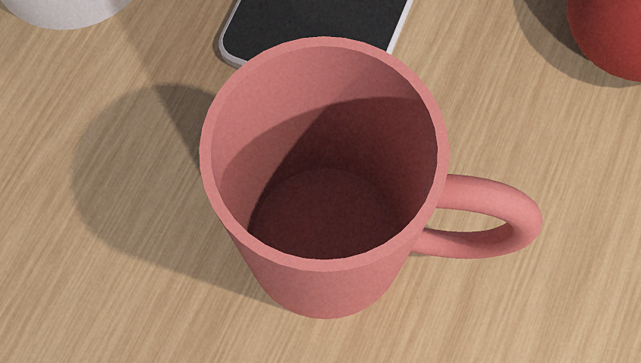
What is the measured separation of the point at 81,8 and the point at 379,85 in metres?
0.165

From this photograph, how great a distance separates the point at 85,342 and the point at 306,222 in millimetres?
100

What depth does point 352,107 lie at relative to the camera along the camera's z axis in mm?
222

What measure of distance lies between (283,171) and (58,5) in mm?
123

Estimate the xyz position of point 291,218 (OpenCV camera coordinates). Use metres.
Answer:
(-0.012, 0.015, 0.280)

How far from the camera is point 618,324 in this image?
10.64 inches

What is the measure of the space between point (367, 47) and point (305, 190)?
4.23 inches

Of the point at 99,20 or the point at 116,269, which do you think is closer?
the point at 116,269

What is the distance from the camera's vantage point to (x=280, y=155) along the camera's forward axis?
0.255m

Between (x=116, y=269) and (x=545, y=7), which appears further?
(x=545, y=7)

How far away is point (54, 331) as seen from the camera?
0.891ft

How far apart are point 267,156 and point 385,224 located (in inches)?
2.42

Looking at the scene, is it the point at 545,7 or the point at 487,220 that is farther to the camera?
the point at 545,7

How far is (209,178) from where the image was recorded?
0.576ft

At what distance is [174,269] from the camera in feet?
0.914

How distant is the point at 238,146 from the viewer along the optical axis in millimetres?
212

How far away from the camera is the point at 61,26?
309 mm

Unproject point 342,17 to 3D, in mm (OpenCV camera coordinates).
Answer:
(10, -73, 304)

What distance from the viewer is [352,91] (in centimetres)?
21.1

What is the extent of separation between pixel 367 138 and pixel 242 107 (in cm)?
6.0

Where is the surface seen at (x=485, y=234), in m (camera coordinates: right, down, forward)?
(0.058, 0.019, 0.238)
